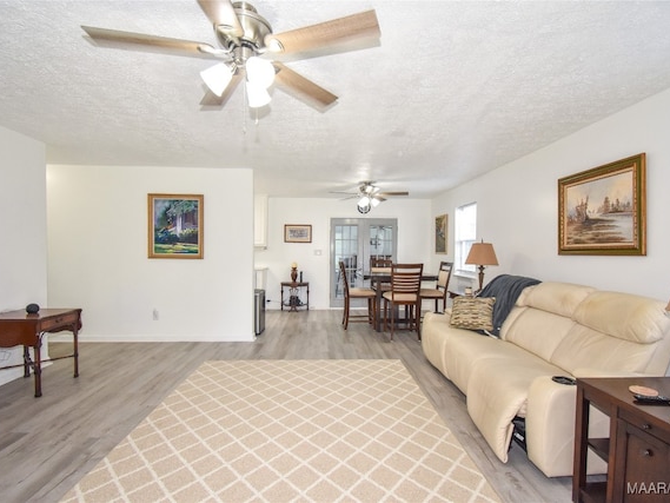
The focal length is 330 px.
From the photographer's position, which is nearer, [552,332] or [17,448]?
[17,448]

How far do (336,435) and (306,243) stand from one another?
5018 millimetres

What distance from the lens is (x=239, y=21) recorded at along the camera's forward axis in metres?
1.25

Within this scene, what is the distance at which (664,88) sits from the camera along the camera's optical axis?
2.25 m

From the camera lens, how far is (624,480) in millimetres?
1489

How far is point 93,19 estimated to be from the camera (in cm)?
154

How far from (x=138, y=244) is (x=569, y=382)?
15.8 ft

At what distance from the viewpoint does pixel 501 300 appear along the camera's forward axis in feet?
11.3

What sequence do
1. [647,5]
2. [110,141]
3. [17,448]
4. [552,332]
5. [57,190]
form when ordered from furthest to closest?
[57,190] > [110,141] > [552,332] > [17,448] > [647,5]

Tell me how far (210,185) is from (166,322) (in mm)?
1984

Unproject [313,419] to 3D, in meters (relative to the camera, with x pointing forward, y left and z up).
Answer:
(2.46, 0.16, -1.27)

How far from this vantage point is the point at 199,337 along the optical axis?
4.48 m

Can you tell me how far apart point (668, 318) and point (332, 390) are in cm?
238

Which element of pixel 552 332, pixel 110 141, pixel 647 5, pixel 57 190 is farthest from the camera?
pixel 57 190

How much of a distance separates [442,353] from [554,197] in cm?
195

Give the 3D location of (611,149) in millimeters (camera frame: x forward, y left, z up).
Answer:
(2703, -2233, 829)

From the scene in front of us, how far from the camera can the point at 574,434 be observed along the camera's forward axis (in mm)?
1805

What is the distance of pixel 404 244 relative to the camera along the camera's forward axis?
7171 mm

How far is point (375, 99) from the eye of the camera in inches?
92.5

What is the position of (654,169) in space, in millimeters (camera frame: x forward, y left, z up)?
(2355, -2236, 579)

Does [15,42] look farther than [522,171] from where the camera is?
No

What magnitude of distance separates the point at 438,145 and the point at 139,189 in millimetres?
3878
